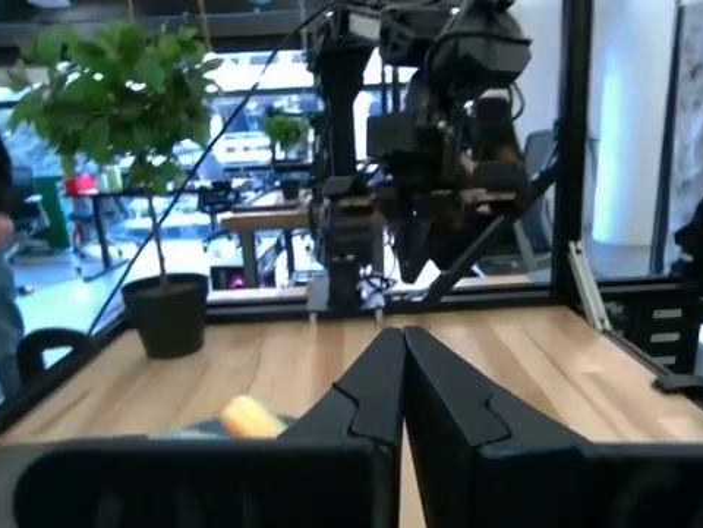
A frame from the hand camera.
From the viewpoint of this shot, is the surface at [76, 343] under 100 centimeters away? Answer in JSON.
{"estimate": true}
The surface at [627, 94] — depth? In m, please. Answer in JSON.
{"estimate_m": 3.525}
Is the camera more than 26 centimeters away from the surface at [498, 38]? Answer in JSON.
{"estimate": true}
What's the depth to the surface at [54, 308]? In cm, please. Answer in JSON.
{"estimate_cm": 334.9}
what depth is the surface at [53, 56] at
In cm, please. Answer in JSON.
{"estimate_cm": 55.6}
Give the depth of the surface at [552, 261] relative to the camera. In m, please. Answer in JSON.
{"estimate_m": 0.791}
